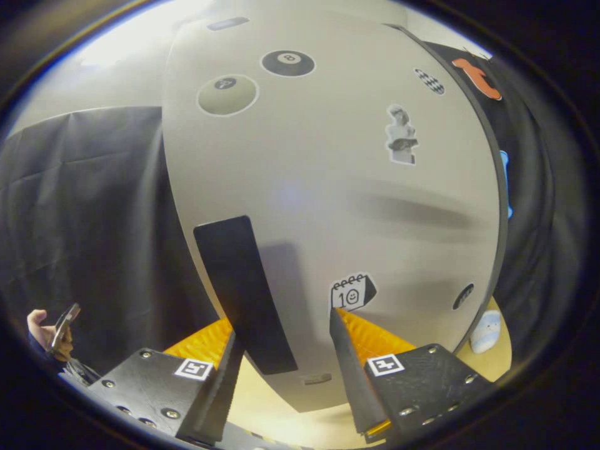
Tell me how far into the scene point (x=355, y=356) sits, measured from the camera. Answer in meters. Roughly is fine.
0.08 metres.
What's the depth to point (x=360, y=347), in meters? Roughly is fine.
0.09 metres.
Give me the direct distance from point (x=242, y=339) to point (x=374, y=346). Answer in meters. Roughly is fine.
0.08 metres.
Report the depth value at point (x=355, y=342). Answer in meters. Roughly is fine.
0.09 metres.
